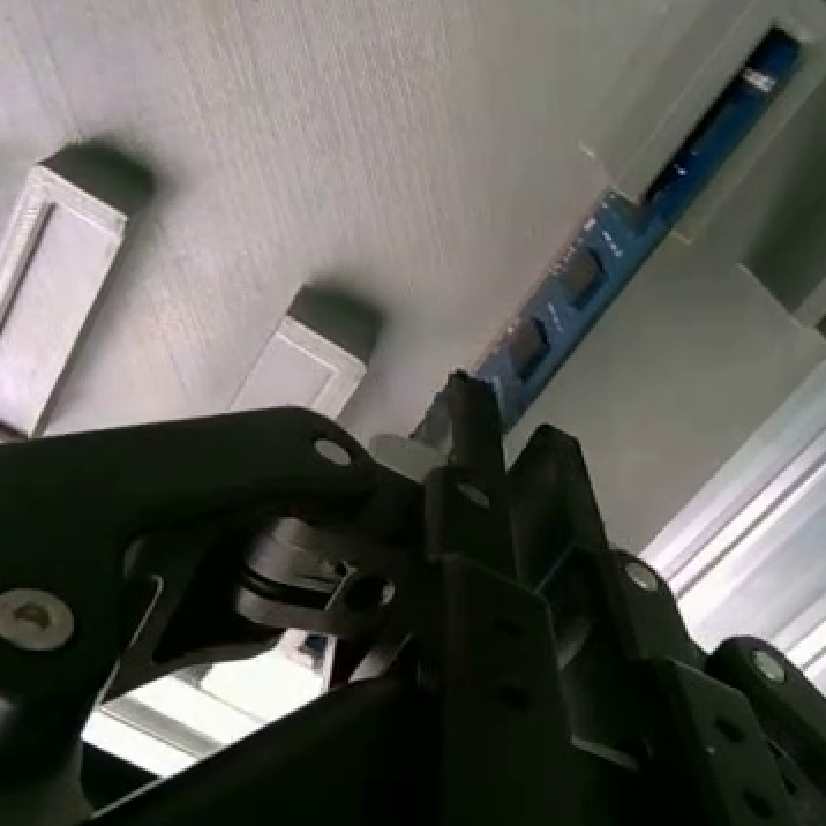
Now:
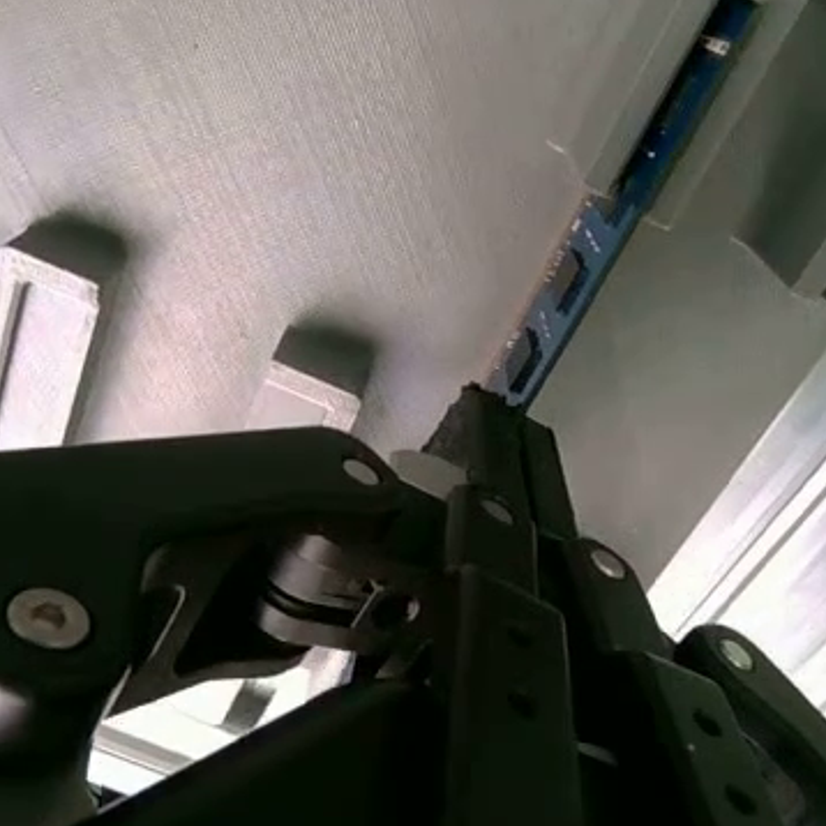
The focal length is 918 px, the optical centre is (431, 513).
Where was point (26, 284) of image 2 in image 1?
[53, 205]
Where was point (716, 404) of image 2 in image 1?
[696, 413]
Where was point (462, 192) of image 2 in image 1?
[492, 179]
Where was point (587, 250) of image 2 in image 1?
[605, 252]
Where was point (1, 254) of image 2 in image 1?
[32, 172]
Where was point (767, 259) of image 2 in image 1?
[769, 286]
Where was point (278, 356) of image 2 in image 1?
[291, 312]
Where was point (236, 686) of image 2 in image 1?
hidden
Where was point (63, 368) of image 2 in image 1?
[77, 294]
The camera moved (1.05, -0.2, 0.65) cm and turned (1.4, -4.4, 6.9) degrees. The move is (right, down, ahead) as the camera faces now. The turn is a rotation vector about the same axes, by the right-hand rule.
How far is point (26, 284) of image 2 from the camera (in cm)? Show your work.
In image 1: (53, 205)
Lens distortion: small
Corrected for the turn = (53, 205) rotated by (-1.4, 4.4, -6.9) degrees = (104, 280)
Shift in x = 104 - 26 = 78 px
Pixels from centre = 104 - 431 = -327 px
Depth = (focal length * move right - pixels from centre * move ahead) / shift = (918 * 1.05 - (-327) * 0.65) / 78 = (963.9 - (-212.55)) / 78 = 1176.45 / 78 = 15.1 cm
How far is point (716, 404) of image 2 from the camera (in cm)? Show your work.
In image 1: (696, 413)
Lens distortion: small
Corrected for the turn = (696, 413) rotated by (-1.4, 4.4, -6.9) degrees = (760, 397)
Shift in x = 760 - 716 = 44 px
Pixels from centre = 760 - 431 = 329 px
Depth = (focal length * move right - pixels from centre * move ahead) / shift = (918 * 1.05 - 329 * 0.65) / 44 = (963.9 - 213.85) / 44 = 750.05 / 44 = 17.0 cm
